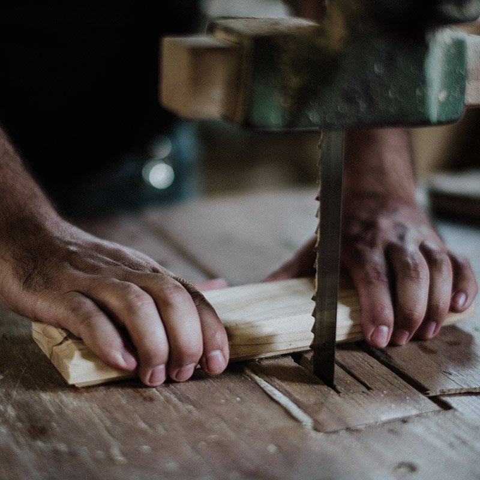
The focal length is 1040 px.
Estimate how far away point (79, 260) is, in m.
0.857
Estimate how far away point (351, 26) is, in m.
0.707
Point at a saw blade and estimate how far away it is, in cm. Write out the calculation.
Pixel: (328, 254)
Edges: (324, 382), (332, 132)
Size in pixels = √((332 - 324)² + (382 - 132)²) = 250 px
Real size ≈ 19.4 cm
Distance from the camera = focal length · real size / size in pixels = 1040 · 19.4 / 250 = 80.7 cm
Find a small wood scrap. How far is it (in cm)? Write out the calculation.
Pixel: (242, 323)
Edges: (47, 356), (473, 311)
Size in pixels = √((473 - 47)² + (356 - 311)²) = 428 px
Real size ≈ 35.1 cm
Distance from the camera = focal length · real size / size in pixels = 1040 · 35.1 / 428 = 85.3 cm
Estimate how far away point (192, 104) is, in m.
0.695
